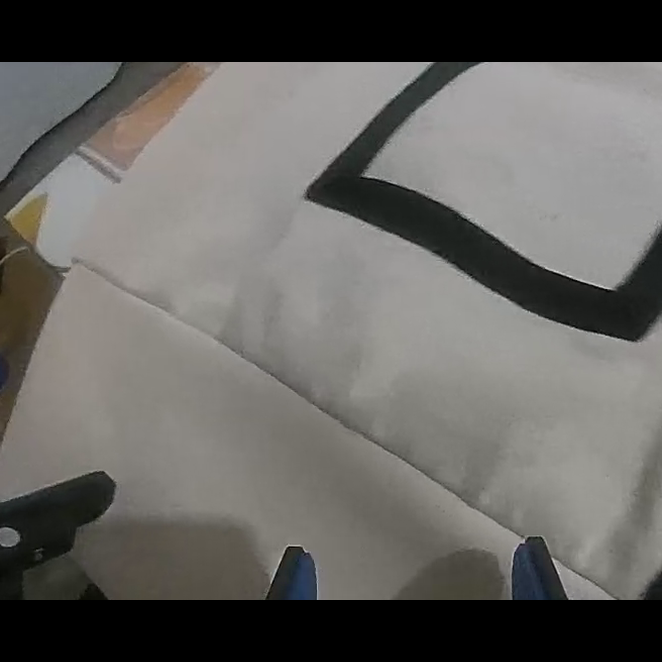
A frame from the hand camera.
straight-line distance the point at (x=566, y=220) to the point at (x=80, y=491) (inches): 6.6
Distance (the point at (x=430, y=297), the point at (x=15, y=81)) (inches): 53.2
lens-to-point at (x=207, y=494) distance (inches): 6.9
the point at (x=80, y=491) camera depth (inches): 7.0
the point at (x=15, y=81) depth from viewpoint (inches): 45.8
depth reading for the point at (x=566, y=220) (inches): 6.8
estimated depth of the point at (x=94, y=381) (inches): 8.0
